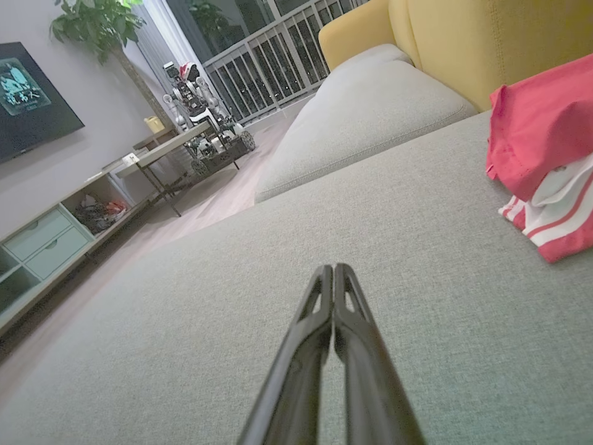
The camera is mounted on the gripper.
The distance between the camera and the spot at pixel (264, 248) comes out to 38.3 cm.
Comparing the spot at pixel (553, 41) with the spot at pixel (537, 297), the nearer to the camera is the spot at pixel (537, 297).
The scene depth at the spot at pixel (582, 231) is 17.5 cm.
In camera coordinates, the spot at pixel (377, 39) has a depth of 234.8 cm.
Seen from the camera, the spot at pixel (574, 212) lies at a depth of 18.1 cm.
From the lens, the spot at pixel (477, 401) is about 15.6 cm away.
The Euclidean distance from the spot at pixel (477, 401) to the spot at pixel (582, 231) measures 12.7 cm.
